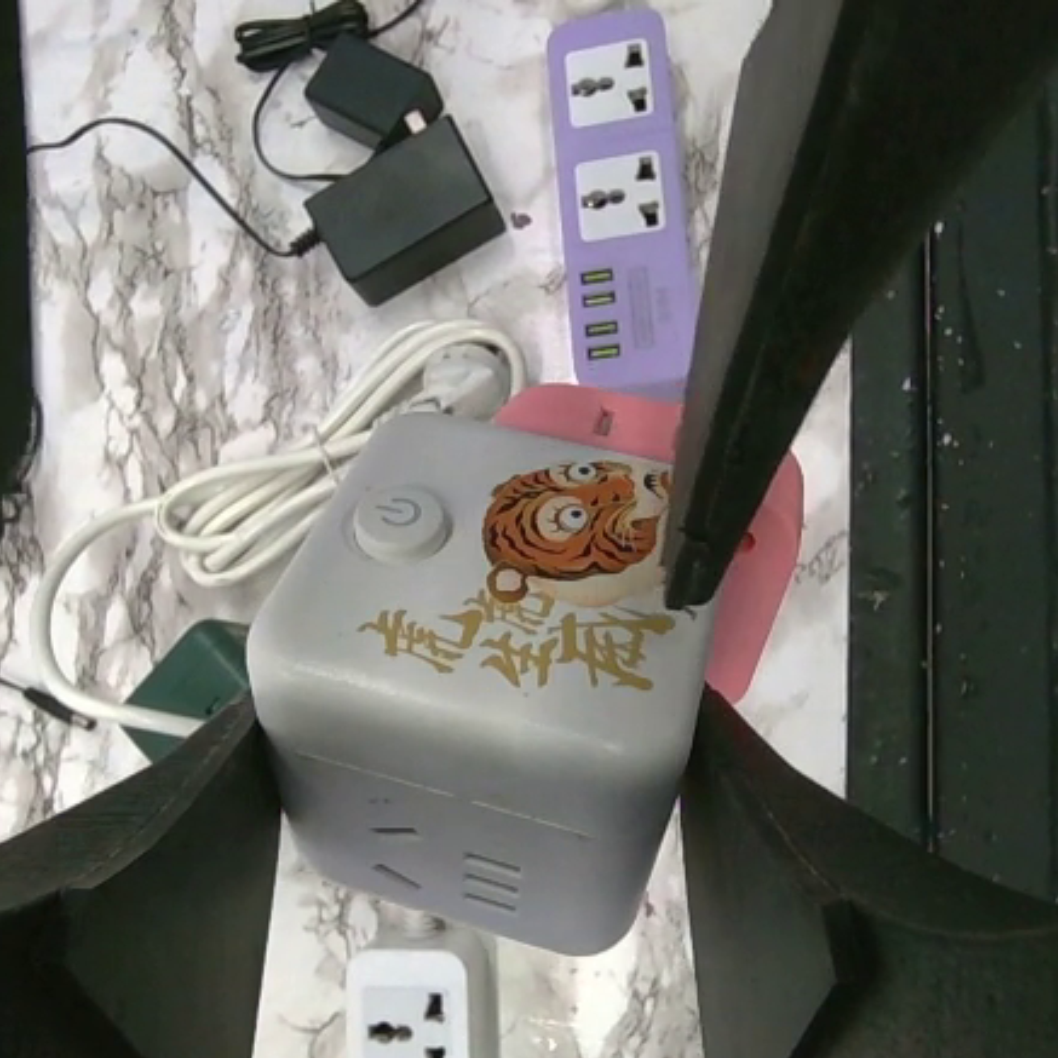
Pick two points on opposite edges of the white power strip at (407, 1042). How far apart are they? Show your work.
Actual size ≈ 5.7 cm
Edge pixels: (350, 1044), (497, 1041)
Size in pixels = √((497 − 350)² + (1044 − 1041)²) = 147 px
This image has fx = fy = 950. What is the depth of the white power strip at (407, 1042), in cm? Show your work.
Depth = focal length × actual size ÷ size in pixels = 950 × 5.7 ÷ 147 = 36.8 cm
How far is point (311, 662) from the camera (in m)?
0.115
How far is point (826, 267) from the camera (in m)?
0.073
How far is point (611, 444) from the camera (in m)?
0.153
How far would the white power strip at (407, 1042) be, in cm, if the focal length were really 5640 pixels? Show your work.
Depth = focal length × actual size ÷ size in pixels = 5640 × 5.7 ÷ 147 = 218.7 cm
